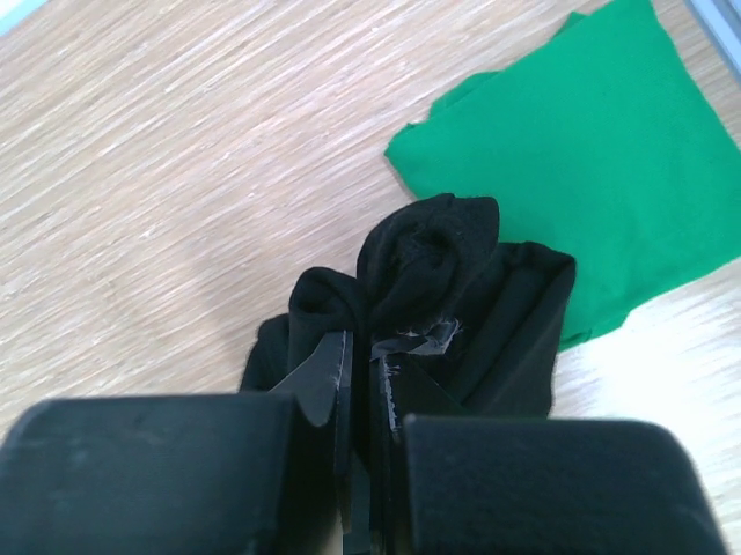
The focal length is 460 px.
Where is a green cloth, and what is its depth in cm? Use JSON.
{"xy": [608, 162], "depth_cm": 26.5}
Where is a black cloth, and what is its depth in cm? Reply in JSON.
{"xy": [433, 265], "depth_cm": 12.5}
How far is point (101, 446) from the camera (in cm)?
3.0
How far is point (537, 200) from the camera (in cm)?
27.4
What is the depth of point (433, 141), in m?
0.294
